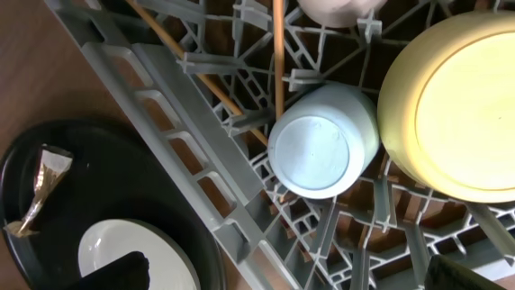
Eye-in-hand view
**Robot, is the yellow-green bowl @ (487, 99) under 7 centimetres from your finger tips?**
No

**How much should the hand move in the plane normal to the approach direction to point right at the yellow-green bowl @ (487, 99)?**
0.105 metres right, 0.038 metres up

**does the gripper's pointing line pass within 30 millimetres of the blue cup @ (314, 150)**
Yes

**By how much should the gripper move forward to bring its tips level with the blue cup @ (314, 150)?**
0.086 metres

